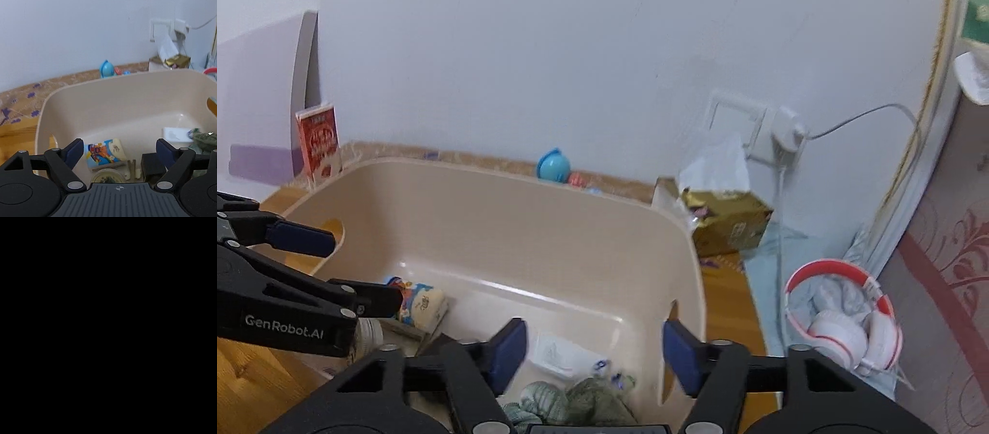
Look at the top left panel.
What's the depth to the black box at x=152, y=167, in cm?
20.8 centimetres

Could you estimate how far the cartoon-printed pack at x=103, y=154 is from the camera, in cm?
24.6 centimetres

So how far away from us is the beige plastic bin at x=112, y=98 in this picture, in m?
0.270 metres

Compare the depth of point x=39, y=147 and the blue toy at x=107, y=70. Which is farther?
the blue toy at x=107, y=70

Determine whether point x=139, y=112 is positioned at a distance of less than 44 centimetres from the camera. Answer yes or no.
yes

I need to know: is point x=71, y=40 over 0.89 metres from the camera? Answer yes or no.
no

